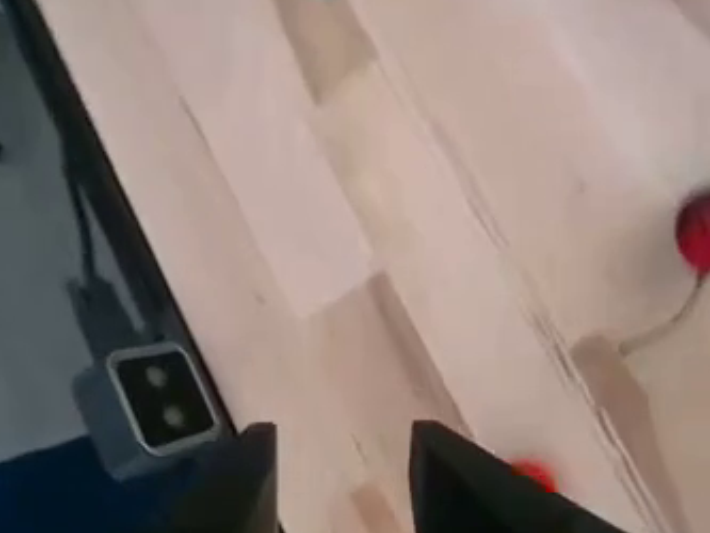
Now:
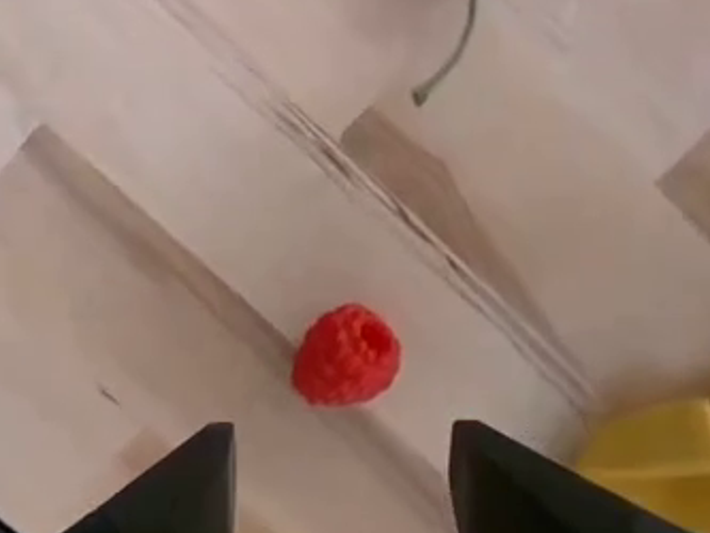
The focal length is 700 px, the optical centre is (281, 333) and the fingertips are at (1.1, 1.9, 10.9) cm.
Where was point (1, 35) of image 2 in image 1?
[378, 209]
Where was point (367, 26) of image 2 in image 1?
[615, 278]
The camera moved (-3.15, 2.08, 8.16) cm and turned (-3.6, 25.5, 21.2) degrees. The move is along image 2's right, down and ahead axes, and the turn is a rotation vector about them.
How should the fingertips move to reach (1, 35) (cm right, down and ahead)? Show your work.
In image 1: (378, 209)
Lens distortion: small
Corrected for the turn = (378, 209) rotated by (3.6, -25.5, -21.2) degrees = (0, 187)
Shift in y = 187 - 35 = 152 px
Pixels from centre = 187 - 333 = -146 px
Depth = (focal length * move down - pixels from centre * move ahead) / shift = (700 * 2.08 - (-146) * 8.16) / 152 = (1456 - (-1191.36)) / 152 = 2647.36 / 152 = 17.4 cm
Right of the camera = (x - centre x) * depth / focal length = (1 - 281) * 17.4 / 700 = -7.0 cm
Down from the camera = (y - centre y) * depth / focal length = (35 - 333) * 17.4 / 700 = -7.4 cm
Offset = (right, down, depth) - fingertips = (-7.0, -7.4, 17.4) - (1.1, 1.9, 10.9) = (-8.1, -9.3, 6.5) cm
Is that point where the fingertips would close? no
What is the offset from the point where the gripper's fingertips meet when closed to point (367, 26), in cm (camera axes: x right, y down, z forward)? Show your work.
In image 1: (615, 278)
Lens distortion: small
Corrected for the turn = (615, 278) rotated by (3.6, -25.5, -21.2) degrees = (243, 188)
Shift in y = 188 - 26 = 162 px
Pixels from centre = 188 - 333 = -145 px
Depth = (focal length * move down - pixels from centre * move ahead) / shift = (700 * 2.08 - (-145) * 8.16) / 162 = (1456 - (-1183.2)) / 162 = 2639.2 / 162 = 16.3 cm
Right of the camera = (x - centre x) * depth / focal length = (367 - 281) * 16.3 / 700 = 2.0 cm
Down from the camera = (y - centre y) * depth / focal length = (26 - 333) * 16.3 / 700 = -7.1 cm
Offset = (right, down, depth) - fingertips = (2.0, -7.1, 16.3) - (1.1, 1.9, 10.9) = (0.9, -9.0, 5.4) cm
Is that point where the fingertips would close? no
